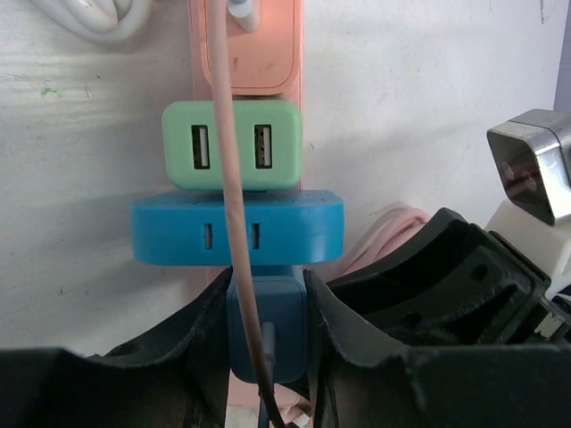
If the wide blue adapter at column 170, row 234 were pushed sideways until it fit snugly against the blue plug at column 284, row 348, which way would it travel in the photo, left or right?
right
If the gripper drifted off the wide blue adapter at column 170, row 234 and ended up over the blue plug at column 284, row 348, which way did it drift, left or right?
right
